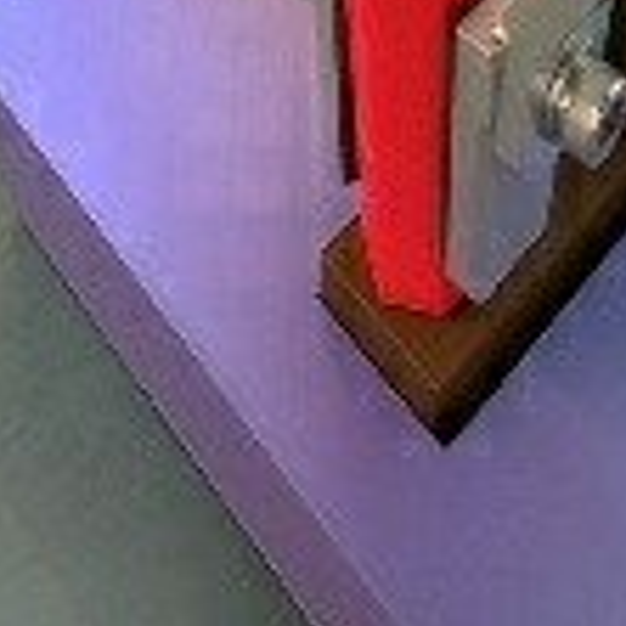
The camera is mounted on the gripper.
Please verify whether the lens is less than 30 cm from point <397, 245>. Yes.
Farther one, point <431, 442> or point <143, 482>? point <143, 482>
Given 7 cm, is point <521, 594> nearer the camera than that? No.
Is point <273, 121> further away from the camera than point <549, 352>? Yes.
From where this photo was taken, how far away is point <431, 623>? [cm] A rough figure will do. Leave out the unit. 14
